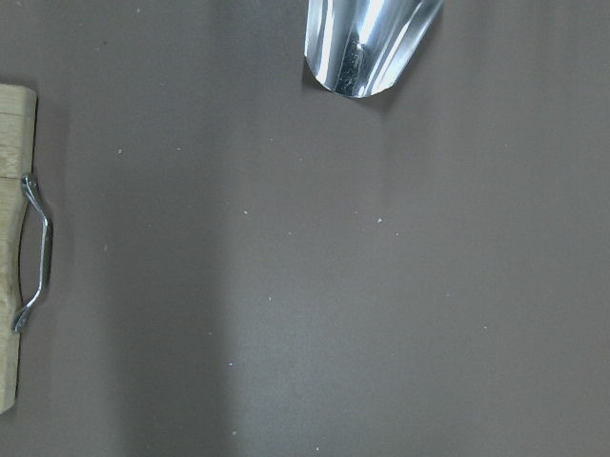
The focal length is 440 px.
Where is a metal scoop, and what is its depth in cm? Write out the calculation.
Location: (367, 43)
Endpoints: (304, 49), (416, 49)
Size in the image = 416 - 304 = 112 px
True size ≈ 8.0 cm
Depth = focal length · true size / size in the image = 440 · 8.0 / 112 = 31.4 cm
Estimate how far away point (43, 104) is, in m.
0.32
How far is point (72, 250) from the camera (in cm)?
33.1
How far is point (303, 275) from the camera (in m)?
0.34
